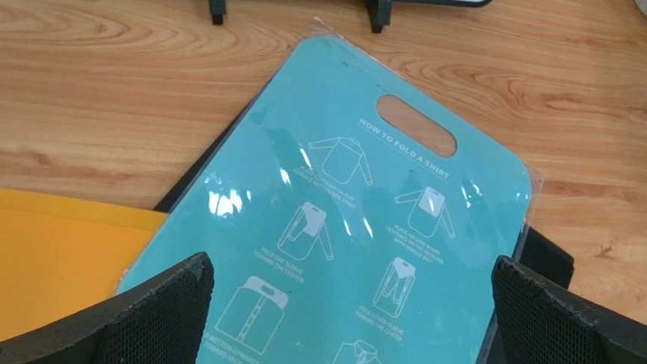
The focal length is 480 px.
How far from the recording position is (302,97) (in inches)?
16.09

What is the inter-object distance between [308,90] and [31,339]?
1.148 feet

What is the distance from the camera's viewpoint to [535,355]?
0.351ft

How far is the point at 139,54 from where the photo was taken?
392mm

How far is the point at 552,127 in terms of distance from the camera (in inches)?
18.61

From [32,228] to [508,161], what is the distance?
385 millimetres

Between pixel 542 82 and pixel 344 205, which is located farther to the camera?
pixel 542 82

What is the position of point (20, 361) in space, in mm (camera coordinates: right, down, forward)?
(-43, 25, 69)

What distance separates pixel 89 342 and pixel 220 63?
35.0 cm

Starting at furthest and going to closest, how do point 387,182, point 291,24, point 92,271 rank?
point 291,24
point 387,182
point 92,271

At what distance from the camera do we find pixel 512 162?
1.461 feet

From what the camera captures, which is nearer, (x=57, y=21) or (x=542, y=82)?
(x=57, y=21)

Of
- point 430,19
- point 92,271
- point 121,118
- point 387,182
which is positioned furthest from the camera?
point 430,19

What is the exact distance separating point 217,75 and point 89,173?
0.405 feet

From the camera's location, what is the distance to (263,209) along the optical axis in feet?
1.177

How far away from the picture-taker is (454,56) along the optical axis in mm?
470

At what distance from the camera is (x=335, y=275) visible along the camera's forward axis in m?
0.357

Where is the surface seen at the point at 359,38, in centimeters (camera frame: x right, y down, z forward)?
(3.4, -13.2, 44.9)

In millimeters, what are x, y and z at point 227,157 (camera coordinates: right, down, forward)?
(-71, -18, 367)

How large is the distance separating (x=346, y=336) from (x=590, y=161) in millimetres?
313

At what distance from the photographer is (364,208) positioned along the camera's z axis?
1.264 feet

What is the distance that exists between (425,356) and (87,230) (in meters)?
0.254

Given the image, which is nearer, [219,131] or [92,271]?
[92,271]
